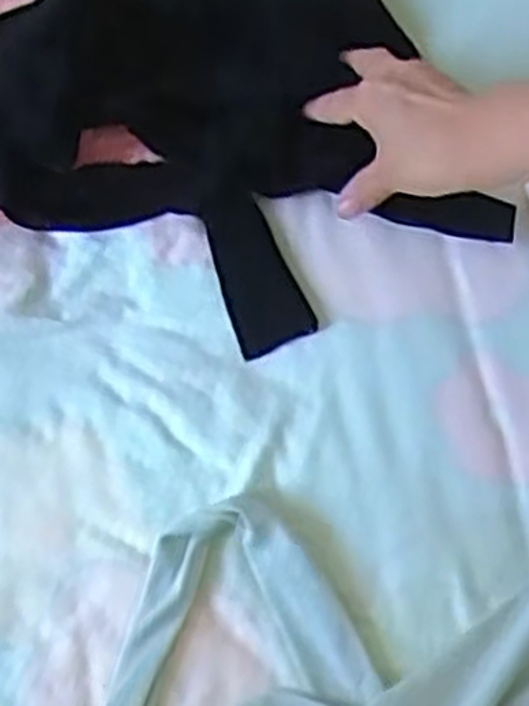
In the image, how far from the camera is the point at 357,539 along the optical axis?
0.546 meters

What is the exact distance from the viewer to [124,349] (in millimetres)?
590

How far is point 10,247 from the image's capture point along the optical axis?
2.001ft

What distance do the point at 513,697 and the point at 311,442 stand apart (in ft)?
0.529

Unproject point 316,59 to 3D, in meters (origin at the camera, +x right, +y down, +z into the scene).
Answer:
(0.032, -0.180, 0.607)

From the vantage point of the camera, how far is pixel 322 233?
602 millimetres

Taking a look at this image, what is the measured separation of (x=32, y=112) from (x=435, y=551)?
1.066ft

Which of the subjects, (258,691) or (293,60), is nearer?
(258,691)

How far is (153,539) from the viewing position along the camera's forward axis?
21.33 inches

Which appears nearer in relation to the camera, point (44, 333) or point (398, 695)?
point (398, 695)

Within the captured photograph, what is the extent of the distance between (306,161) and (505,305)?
0.146 metres

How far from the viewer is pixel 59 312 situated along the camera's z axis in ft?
1.971

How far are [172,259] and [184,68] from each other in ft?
0.377

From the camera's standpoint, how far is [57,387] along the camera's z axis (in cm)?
58.1

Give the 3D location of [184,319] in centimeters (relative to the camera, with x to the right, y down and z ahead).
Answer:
(-4.7, -2.0, 59.4)

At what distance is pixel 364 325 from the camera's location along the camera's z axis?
1.908 feet

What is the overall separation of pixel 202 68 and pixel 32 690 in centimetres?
35.5

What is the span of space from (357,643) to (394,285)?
0.197 m

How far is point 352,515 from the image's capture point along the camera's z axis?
0.551 metres

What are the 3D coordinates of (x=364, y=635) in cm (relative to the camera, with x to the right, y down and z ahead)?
(5.0, 14.1, 52.1)
